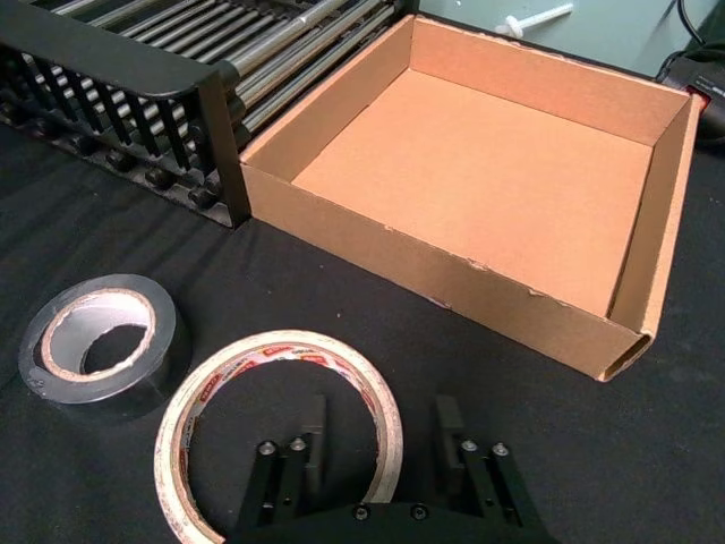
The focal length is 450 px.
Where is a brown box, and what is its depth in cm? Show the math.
Position in the image: (453, 289)
Endpoints: (271, 126), (674, 246)
Apparent span = sqrt((674 - 271)^2 + (246 - 126)^2) = 420 px
Physical span: about 20.3 cm
Distance = focal length * physical span / apparent span = 450 * 20.3 / 420 = 21.8 cm
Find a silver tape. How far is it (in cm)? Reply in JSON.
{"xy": [105, 341], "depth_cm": 20.3}
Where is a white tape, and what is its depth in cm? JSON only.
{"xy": [228, 391], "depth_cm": 19.1}
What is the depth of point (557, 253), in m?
0.24
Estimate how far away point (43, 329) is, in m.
0.18
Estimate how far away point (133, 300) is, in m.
0.19
